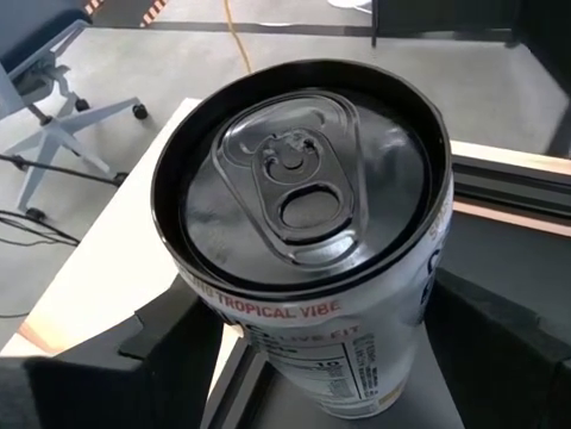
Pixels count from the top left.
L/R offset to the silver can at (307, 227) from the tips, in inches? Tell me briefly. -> Approximately 0.3 in left.
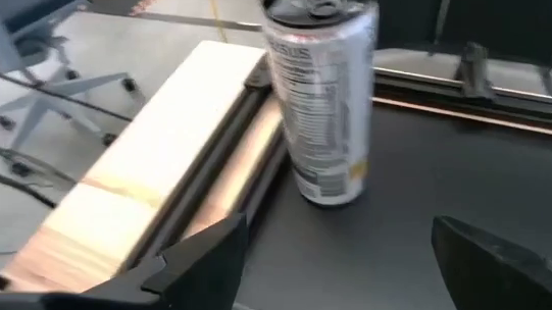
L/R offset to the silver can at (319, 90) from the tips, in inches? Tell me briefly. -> Approximately 0.2 in left.
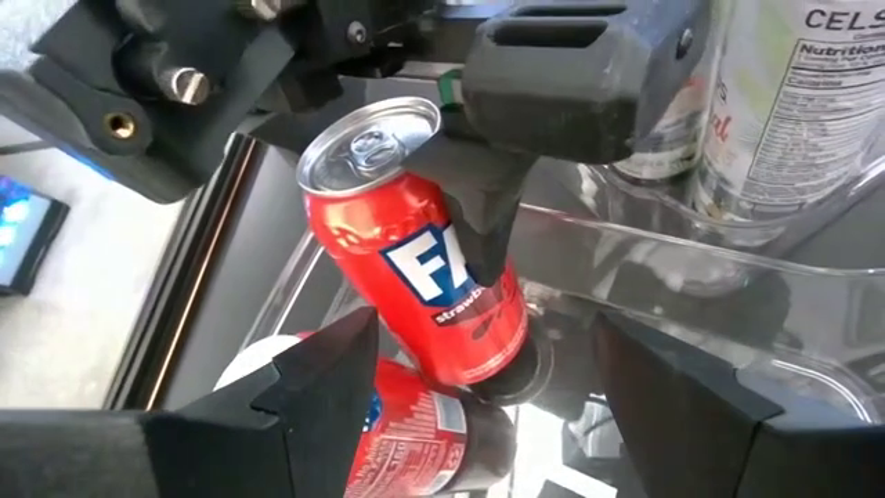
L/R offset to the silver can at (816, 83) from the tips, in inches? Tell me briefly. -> Approximately 4.0 in right.
